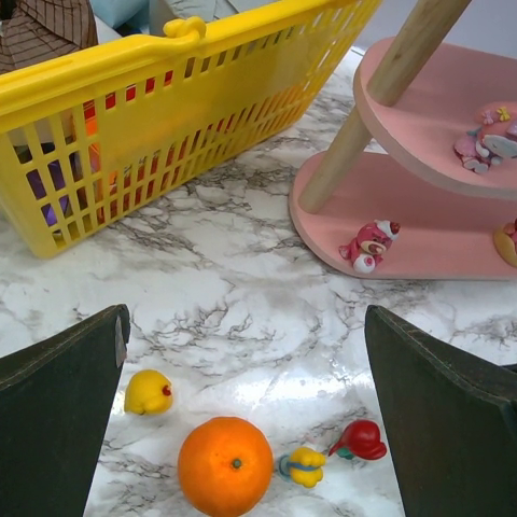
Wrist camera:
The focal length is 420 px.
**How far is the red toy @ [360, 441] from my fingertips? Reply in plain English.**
The red toy @ [360, 441] lies roughly 27.9 cm from the fingertips.

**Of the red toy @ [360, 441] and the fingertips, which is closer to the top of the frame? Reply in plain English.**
The fingertips are nearer the top of the frame than the red toy @ [360, 441].

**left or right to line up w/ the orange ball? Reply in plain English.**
Measured against the claw, the orange ball lies left.

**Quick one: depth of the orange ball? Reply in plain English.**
The orange ball lies at roughly 31.1 cm from the camera.

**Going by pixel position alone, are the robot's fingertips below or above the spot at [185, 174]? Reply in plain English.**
In the image, the robot's fingertips are below the spot at [185, 174].

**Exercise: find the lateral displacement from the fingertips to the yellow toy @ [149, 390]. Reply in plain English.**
The left/right displacement of the yellow toy @ [149, 390] relative to the tool tip is 8.4 cm left.

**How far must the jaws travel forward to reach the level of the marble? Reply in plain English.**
The remaining forward travel before the fingers are even with the marble is 15.1 cm.

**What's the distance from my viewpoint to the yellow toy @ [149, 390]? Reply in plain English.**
The camera is separated from the yellow toy @ [149, 390] by 33.4 cm.

